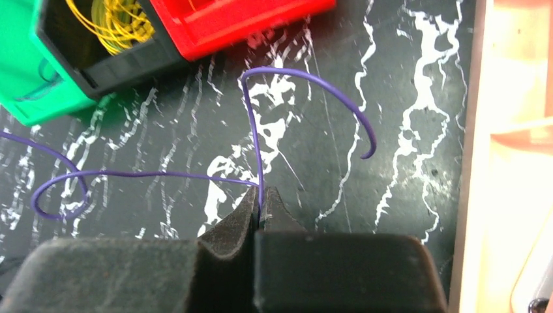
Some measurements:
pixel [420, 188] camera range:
0.155 metres.
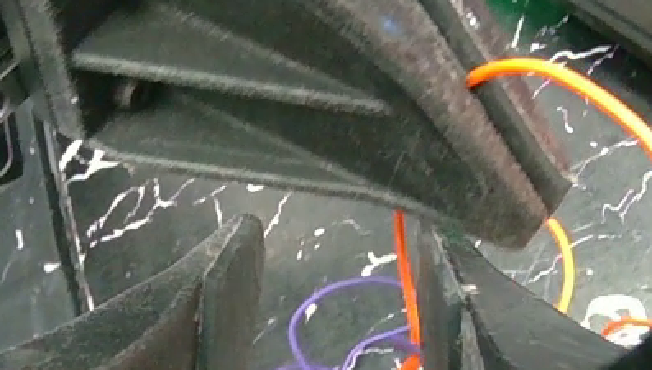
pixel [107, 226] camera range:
0.359 metres.
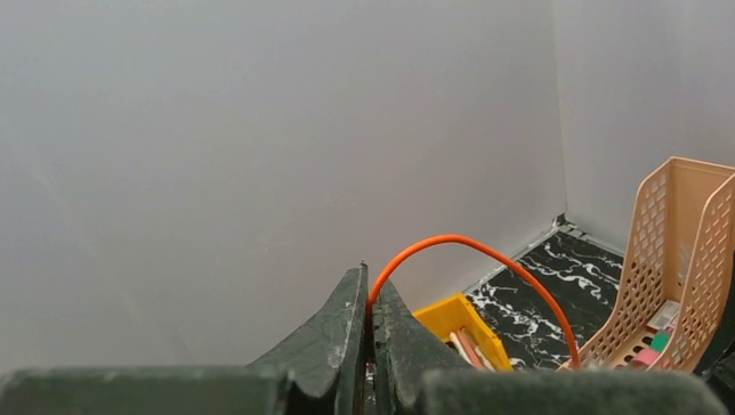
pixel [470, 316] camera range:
0.792 metres.
